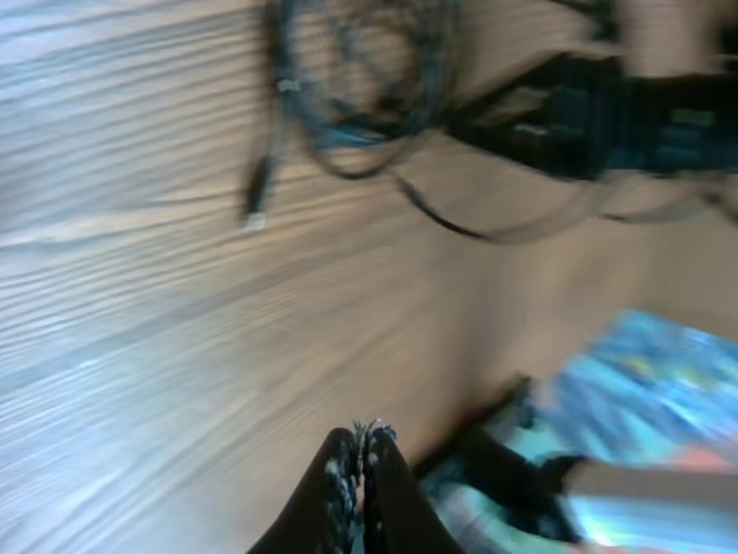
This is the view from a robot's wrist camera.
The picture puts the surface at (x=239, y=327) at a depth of 352 mm.
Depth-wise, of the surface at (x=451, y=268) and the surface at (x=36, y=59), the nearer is the surface at (x=36, y=59).
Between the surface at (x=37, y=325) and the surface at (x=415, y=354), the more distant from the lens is the surface at (x=415, y=354).
